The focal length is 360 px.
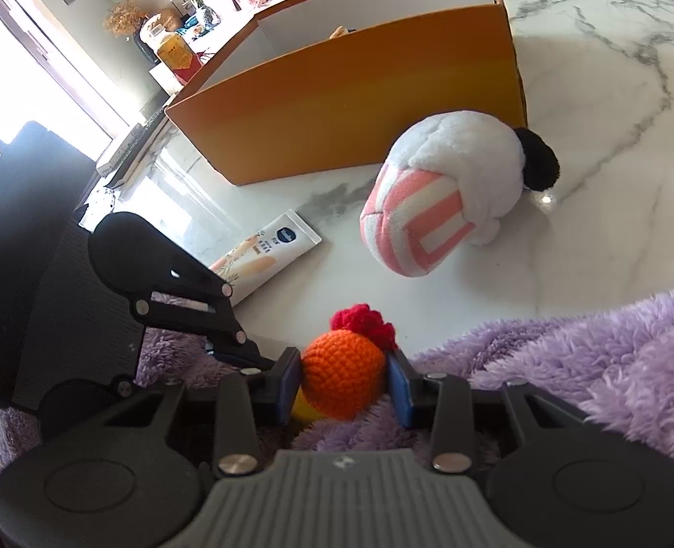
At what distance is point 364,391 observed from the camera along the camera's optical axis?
0.400 feet

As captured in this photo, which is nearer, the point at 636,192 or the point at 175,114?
the point at 636,192

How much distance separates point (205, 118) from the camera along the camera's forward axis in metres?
0.287

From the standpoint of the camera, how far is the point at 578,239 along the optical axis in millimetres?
184

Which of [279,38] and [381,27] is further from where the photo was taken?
[279,38]

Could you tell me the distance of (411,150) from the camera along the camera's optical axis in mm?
180

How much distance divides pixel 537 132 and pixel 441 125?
0.118m

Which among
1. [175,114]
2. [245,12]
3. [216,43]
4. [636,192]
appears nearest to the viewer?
[636,192]

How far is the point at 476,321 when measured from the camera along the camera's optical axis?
19.1cm

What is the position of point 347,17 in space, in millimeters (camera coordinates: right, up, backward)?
(11, 306, -358)

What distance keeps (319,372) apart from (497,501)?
8.4cm

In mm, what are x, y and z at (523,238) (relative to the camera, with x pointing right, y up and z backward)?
(114, 21, -202)

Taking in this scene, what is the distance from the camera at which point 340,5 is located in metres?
0.345

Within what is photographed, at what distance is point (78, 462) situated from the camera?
0.047 m

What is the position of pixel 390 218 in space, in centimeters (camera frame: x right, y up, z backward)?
(2.6, 2.6, -17.3)

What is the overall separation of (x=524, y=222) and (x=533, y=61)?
0.687 feet

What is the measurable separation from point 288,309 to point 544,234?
0.583ft

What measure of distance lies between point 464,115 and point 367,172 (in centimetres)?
12.2

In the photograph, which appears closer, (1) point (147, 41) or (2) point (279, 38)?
(2) point (279, 38)

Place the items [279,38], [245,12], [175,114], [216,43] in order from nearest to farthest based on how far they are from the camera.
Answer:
[175,114]
[279,38]
[245,12]
[216,43]

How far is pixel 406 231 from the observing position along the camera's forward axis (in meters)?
0.170

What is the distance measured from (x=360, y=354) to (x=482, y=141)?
125mm

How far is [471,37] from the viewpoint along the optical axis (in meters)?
0.169
